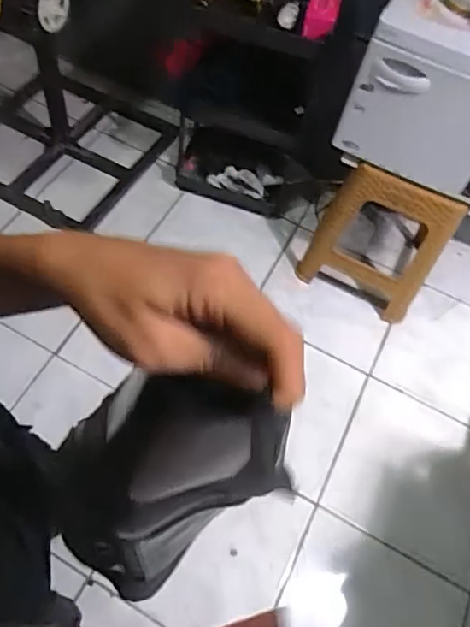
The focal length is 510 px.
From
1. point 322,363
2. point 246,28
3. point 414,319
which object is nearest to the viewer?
point 246,28

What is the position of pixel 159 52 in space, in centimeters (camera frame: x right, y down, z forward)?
(-24.8, -85.4, 162.6)

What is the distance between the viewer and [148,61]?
5.661 ft

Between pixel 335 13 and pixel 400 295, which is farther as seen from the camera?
pixel 400 295

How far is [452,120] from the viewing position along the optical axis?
1.09m

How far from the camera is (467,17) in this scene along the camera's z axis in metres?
1.07

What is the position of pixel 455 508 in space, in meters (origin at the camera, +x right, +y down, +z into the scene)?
(0.548, 0.485, 1.333)

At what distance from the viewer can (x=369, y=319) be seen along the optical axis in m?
1.58

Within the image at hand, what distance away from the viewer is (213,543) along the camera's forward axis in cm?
123.9

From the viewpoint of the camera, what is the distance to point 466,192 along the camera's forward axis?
122.0cm

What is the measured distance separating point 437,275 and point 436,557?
0.86 meters

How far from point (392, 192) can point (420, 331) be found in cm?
50.9

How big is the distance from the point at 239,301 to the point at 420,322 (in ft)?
4.92

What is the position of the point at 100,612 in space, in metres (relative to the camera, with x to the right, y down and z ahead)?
(-0.295, 0.649, 1.138)

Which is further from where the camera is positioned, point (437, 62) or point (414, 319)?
point (414, 319)

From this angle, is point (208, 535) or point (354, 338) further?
point (354, 338)

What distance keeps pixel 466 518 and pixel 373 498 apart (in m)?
0.23

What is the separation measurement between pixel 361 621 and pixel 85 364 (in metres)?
0.91

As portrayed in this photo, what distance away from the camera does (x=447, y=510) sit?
1328 mm

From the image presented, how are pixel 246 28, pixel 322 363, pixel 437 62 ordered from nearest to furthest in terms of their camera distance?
pixel 437 62
pixel 246 28
pixel 322 363

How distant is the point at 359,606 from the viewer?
121.2cm

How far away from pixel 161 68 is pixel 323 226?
78.3 centimetres

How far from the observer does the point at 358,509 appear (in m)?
1.31
